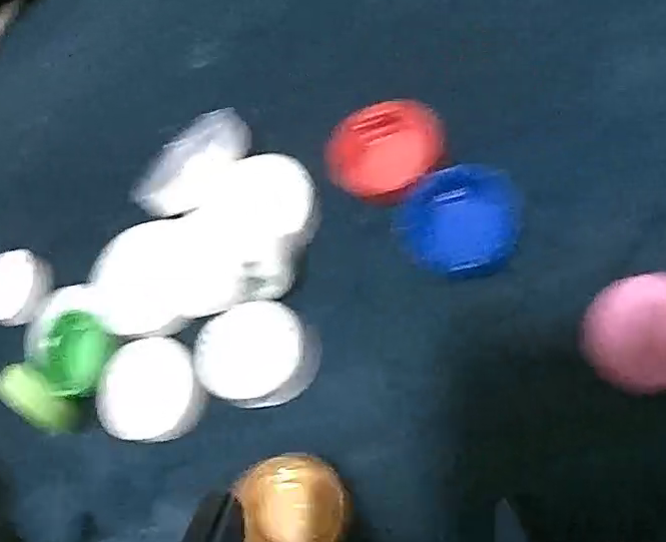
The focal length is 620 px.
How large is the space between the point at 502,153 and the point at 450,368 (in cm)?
7.0

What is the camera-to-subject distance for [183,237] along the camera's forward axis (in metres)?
0.206

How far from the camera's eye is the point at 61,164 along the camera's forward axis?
276 millimetres

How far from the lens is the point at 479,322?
0.173m

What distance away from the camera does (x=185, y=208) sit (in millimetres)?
215

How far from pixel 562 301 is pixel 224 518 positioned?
0.361 feet

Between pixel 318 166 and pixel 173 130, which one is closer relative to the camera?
pixel 318 166

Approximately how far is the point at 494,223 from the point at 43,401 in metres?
0.161

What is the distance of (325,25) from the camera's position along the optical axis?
0.779 ft

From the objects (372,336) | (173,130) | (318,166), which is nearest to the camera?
(372,336)

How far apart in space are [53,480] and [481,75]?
0.717 feet

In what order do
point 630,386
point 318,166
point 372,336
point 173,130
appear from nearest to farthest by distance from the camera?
point 630,386
point 372,336
point 318,166
point 173,130

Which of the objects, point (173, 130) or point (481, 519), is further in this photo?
point (173, 130)

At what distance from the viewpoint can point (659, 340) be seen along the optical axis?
0.142 m

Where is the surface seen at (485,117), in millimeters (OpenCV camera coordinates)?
(49, -52, 195)

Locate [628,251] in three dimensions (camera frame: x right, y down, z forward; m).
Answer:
(0.084, -0.008, 0.162)

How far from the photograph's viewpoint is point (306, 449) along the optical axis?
0.179m

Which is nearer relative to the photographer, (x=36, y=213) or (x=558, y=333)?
(x=558, y=333)

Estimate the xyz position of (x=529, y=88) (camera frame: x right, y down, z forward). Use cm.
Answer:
(6.4, -6.2, 19.2)

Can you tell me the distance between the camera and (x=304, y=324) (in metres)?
0.194

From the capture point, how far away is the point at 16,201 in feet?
0.927

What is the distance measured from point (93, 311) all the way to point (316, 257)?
0.271 feet

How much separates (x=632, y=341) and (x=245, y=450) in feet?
0.392
